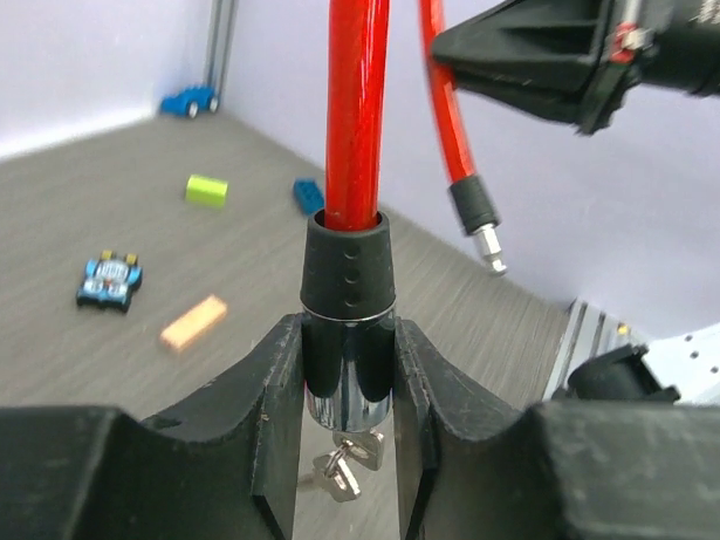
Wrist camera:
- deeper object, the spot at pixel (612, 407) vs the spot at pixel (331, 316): The spot at pixel (331, 316).
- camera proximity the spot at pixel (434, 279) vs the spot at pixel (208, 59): The spot at pixel (434, 279).
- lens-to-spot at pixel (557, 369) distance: 0.648 m.
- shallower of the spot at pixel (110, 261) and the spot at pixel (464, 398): The spot at pixel (464, 398).
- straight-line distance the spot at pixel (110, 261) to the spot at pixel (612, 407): 0.566 m.
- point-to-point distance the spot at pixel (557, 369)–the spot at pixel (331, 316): 0.597 m.
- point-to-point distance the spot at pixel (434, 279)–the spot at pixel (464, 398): 0.632 m.
